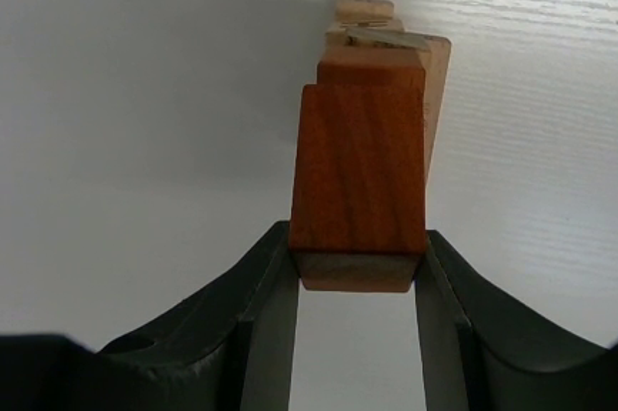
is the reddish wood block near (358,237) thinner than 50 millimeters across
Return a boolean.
True
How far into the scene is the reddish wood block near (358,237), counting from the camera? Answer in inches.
4.8 inches
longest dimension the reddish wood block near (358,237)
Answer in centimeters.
5.2 centimeters
